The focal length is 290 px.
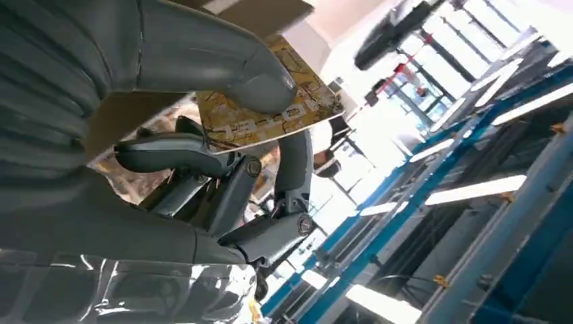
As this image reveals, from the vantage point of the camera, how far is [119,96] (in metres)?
0.319

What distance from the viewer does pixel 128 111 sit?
308mm

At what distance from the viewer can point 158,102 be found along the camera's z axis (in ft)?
1.004
